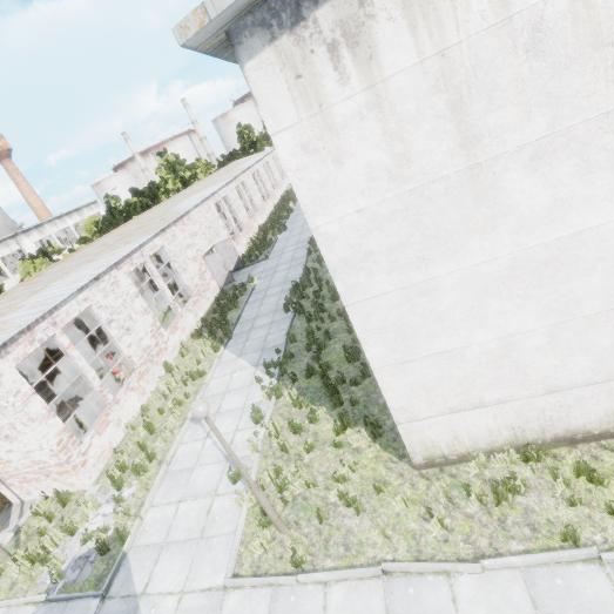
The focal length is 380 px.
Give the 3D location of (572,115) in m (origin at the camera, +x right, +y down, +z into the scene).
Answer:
(3.08, -2.25, 4.53)

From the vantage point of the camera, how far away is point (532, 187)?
495 centimetres

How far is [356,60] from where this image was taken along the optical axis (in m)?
4.39

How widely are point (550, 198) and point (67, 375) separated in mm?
23695

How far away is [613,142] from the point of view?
463cm

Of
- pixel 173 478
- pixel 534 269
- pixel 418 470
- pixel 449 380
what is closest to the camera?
pixel 534 269

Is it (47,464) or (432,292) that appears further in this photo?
(47,464)

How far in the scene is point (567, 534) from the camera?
5791 mm

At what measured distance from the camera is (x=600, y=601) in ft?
17.1

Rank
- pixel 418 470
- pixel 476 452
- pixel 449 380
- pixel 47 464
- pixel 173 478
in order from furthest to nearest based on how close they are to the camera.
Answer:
pixel 47 464, pixel 173 478, pixel 418 470, pixel 476 452, pixel 449 380

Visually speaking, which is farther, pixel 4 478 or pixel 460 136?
pixel 4 478

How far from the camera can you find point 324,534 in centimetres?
731

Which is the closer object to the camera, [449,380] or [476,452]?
[449,380]

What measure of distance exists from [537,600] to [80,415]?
1350 centimetres

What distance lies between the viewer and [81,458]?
11320mm

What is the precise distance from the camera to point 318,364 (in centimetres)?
1152

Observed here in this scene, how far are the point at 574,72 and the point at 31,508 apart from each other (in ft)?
50.9

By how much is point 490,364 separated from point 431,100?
4.11m

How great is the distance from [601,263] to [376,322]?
3.10 meters

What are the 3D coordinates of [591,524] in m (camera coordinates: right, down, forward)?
(4.12, 3.16, 5.95)

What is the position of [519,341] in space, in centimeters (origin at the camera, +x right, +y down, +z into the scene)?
(325, 51, 607)

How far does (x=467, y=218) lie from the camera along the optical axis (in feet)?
17.1

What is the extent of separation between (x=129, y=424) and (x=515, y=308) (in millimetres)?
12958
